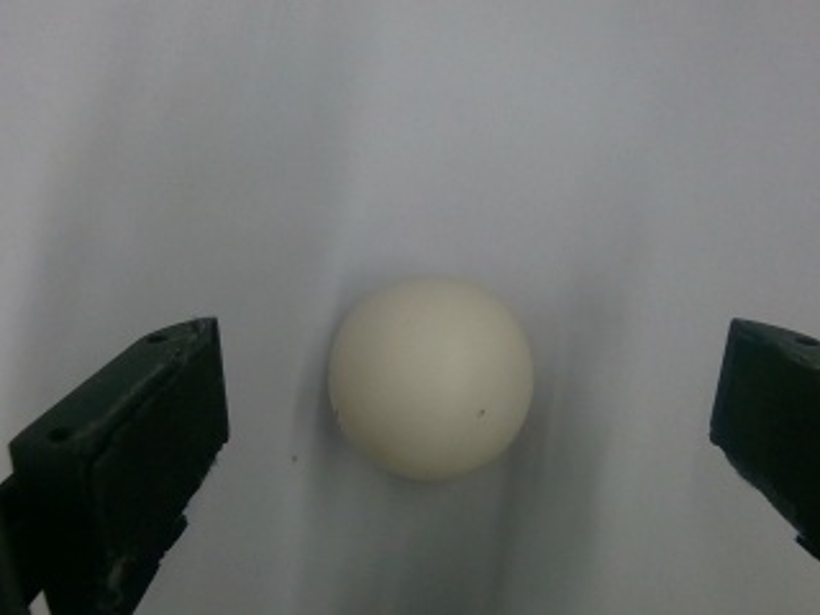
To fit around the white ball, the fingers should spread 4.1 centimetres.
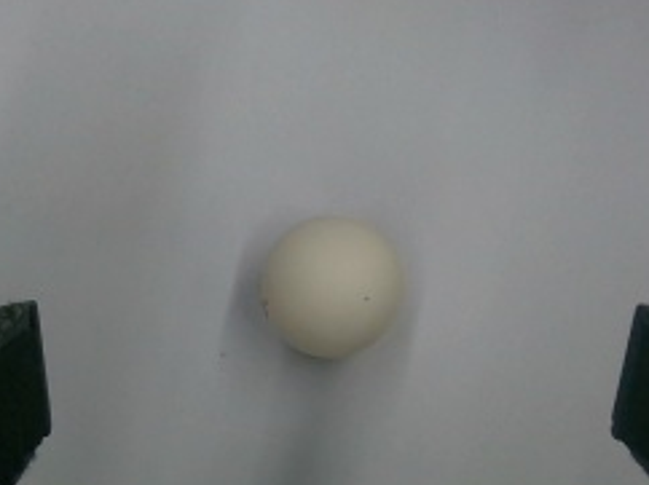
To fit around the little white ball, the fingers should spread 4.1 centimetres.
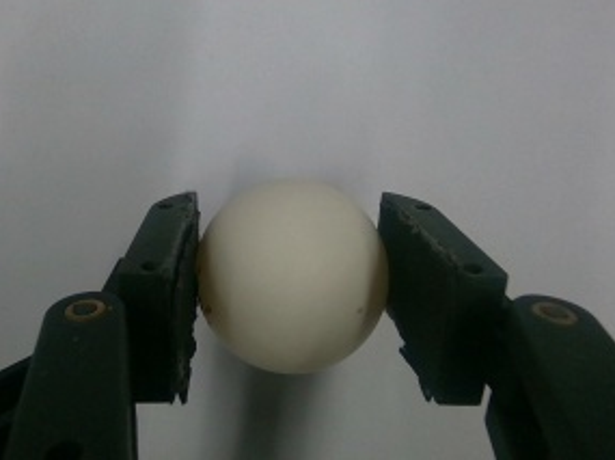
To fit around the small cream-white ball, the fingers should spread 3.4 centimetres.
